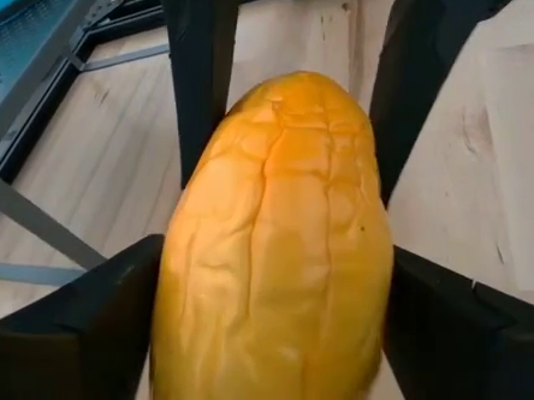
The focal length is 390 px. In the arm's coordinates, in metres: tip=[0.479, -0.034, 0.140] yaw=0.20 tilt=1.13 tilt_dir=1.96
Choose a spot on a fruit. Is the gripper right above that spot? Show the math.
Fruit: pixel (276, 267)
Going straight down, the gripper lands at: (262, 255)
Error right in the image ≈ 0.011 m
Error up in the image ≈ -0.024 m
Image right, in the arm's axes = (cos(yaw), sin(yaw)) = (cos(0.20), sin(0.20)) = (0.980, 0.199)
Image up, in the arm's axes = (-sin(yaw), cos(yaw)) = (-0.199, 0.980)
Move = error right * image right + error up * image up = 0.011 * (0.980, 0.199) + (-0.024) * (-0.199, 0.980) = (0.016, -0.021) m
New position = tip + move = (0.479, -0.034) + (0.016, -0.021) = (0.495, -0.055) m
Distance to move = sqrt(0.016^2 + (-0.021)^2) = 0.026 m
Lined up (within 0.02 m)? 0.026 >= 0.02, so no
